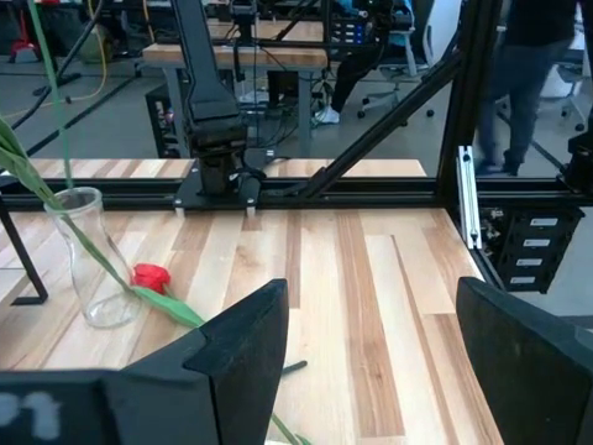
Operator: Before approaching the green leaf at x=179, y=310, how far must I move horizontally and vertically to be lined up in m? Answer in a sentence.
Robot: Pointing the fingers straight at the green leaf at x=179, y=310 calls for a shift of 0.180m to the left and 0.171m down.
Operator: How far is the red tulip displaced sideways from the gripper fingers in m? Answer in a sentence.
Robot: The lateral move that lines the hand up with the red tulip is 0.222m to the left.
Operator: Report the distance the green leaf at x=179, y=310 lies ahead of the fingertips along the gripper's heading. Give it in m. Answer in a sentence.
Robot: Along where the gripper points, the separation between its tips and the green leaf at x=179, y=310 is 0.267m.
